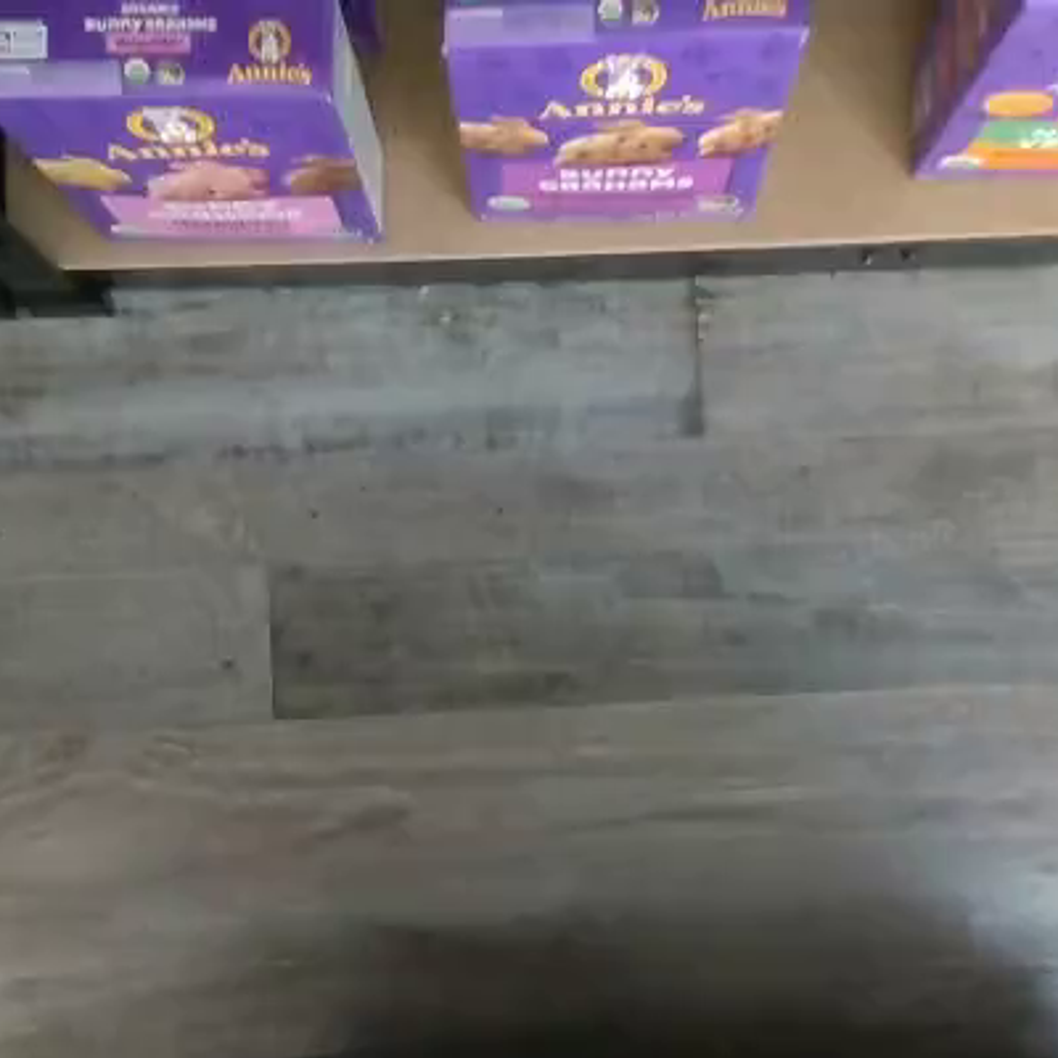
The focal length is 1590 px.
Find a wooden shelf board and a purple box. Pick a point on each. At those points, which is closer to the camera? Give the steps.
Wooden shelf board: pixel (839, 186), depth ≈ 80.3 cm
Purple box: pixel (599, 107), depth ≈ 65.9 cm
Comparison: 65.9 < 80.3
Closer: purple box
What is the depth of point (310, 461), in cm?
87.1
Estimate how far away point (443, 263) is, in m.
0.873
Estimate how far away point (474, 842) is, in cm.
85.3
